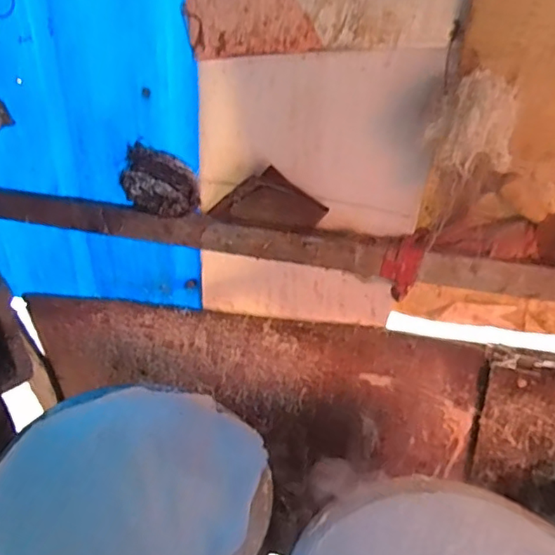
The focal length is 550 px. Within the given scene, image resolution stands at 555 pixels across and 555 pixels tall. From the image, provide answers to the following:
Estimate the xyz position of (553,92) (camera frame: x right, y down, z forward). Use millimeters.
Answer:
(294, -199, 644)

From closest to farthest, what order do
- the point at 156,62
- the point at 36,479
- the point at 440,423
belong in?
1. the point at 36,479
2. the point at 156,62
3. the point at 440,423

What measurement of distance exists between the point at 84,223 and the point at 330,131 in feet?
1.342

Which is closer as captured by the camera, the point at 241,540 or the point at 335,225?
the point at 241,540

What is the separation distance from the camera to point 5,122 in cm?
81.5

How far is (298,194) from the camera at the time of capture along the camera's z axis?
776 mm

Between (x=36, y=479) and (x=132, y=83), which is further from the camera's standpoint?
(x=132, y=83)

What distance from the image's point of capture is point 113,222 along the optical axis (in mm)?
844

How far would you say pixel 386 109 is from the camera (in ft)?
2.311

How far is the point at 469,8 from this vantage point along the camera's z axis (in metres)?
0.614

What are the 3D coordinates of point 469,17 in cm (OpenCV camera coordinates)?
(19.6, -26.9, 61.3)

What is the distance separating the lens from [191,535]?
25.03 inches

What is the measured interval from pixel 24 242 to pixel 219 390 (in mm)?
464

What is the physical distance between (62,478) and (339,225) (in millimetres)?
514

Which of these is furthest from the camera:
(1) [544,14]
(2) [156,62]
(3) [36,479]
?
(2) [156,62]

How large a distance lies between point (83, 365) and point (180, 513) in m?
0.525

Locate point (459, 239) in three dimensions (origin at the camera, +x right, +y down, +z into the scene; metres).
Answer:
(0.237, -0.048, 0.761)

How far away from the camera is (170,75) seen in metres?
0.767

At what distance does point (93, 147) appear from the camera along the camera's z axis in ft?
2.775

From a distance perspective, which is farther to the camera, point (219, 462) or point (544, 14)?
point (219, 462)

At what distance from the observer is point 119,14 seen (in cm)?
73.1

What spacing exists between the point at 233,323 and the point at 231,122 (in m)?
0.349

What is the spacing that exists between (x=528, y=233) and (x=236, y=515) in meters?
0.514
